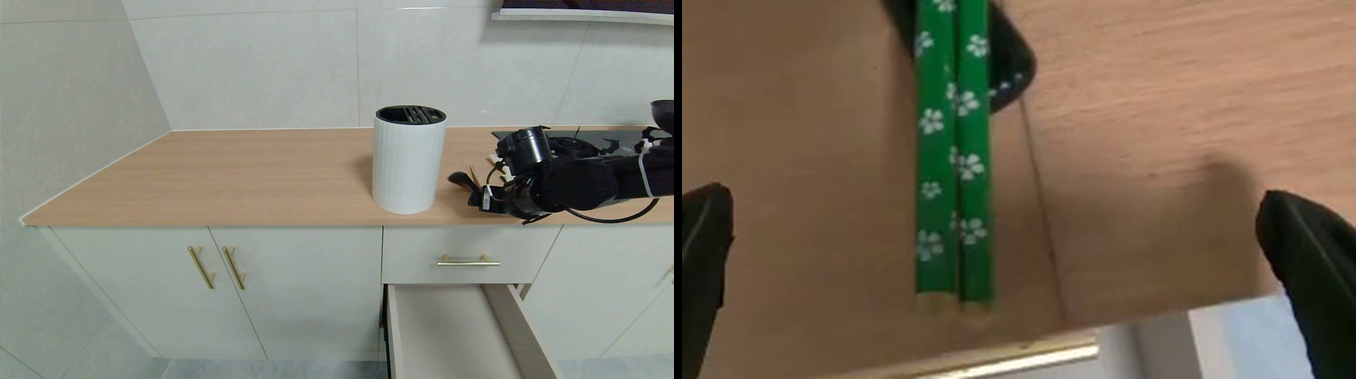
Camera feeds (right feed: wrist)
> distance from camera to pixel column 1025, row 266? Roughly is fine. Say it as you would aloud.
fifteen centimetres
> i need the depth for pixel column 1038, row 163
Roughly is fine. Say it as you would aloud.
fifteen centimetres
> How much farther away does pixel column 1262, row 358 sit than pixel column 1030, row 196? Roughly is fine. Say it as you would aloud.
seventy-five centimetres
